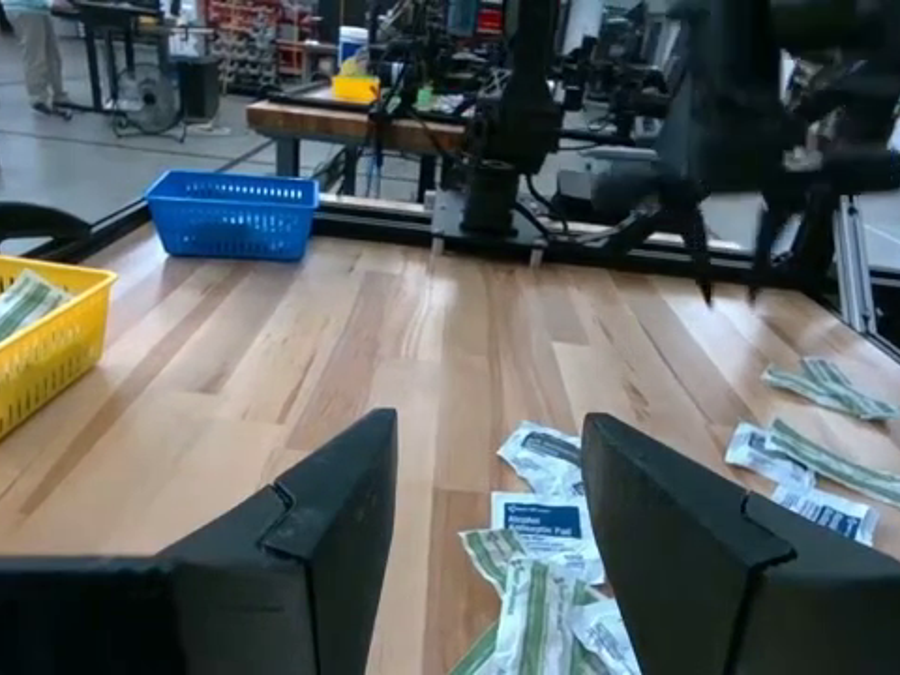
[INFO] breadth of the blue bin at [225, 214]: 14.2 cm
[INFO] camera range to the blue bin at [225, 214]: 55.7 cm
